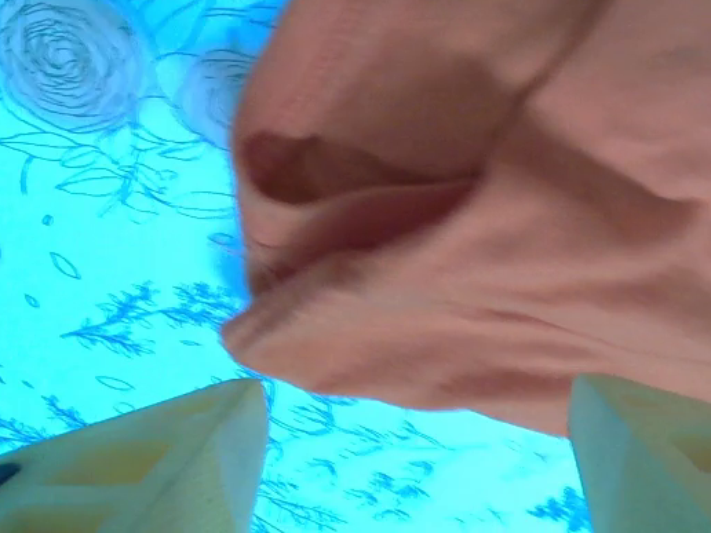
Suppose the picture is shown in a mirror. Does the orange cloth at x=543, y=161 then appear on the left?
yes

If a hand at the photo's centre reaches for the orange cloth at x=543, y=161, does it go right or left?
right

